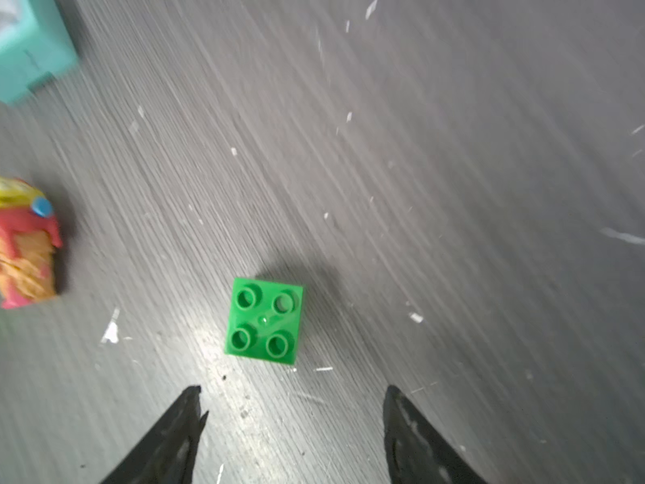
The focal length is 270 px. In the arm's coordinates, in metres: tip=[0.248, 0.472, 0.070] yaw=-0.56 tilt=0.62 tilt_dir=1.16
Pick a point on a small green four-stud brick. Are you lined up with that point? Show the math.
Small green four-stud brick: pixel (264, 321)
Going straight down, the gripper lands at: (307, 358)
Error right in the picture ≈ -0.017 m
Error up in the picture ≈ 0.023 m
Picture right, in the arm's axes = (cos(yaw), sin(yaw)) = (cos(-0.56), sin(-0.56)) = (0.847, -0.531)
Picture up, in the arm's axes = (-sin(yaw), cos(yaw)) = (0.531, 0.847)
Move = error right × picture right + error up × picture up = -0.017 × (0.847, -0.531) + 0.023 × (0.531, 0.847) = (-0.002, 0.029) m
New position = tip + move = (0.248, 0.472) + (-0.002, 0.029) = (0.246, 0.501) m
Length of the move = √((-0.002)² + 0.029²) = 0.029 m
Lined up (within 0.02 m)? 0.029 ≥ 0.02, so no
